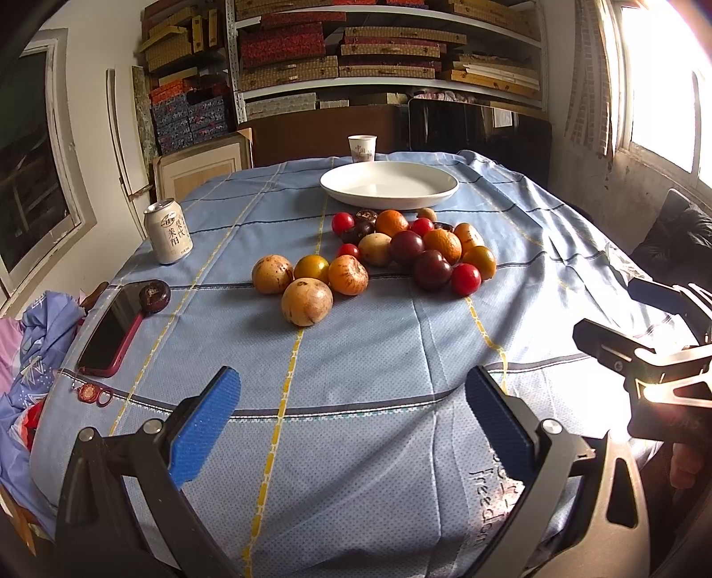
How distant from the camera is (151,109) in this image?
1072mm

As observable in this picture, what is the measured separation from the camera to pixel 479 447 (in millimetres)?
127

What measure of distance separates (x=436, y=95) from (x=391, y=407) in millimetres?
1668

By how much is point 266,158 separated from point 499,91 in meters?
1.45

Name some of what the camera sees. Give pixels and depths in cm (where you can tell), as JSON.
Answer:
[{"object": "red case", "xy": [111, 334]}, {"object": "white drink can", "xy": [167, 231], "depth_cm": 32.3}, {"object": "small white paper cup", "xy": [362, 147], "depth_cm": 61.3}, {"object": "dark round fruit", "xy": [153, 295], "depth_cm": 26.3}, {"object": "blue checked tablecloth", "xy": [356, 355], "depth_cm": 20.6}]

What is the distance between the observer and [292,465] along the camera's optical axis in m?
0.14

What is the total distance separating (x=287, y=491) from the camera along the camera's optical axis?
0.400 ft

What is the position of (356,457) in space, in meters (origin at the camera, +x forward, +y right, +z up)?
(0.137, 0.003, -0.094)

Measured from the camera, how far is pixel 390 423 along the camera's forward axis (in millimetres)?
153

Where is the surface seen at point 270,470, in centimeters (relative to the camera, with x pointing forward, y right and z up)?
(13.3, -4.9, -10.5)

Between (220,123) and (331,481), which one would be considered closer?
(331,481)

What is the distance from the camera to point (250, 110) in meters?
1.21

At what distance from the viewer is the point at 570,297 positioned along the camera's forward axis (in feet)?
0.80

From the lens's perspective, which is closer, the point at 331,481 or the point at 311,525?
the point at 311,525

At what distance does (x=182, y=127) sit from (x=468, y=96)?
1768 millimetres

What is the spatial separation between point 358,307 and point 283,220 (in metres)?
0.24

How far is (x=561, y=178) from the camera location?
4.153 feet

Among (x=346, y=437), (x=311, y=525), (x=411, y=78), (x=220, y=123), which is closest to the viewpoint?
(x=311, y=525)
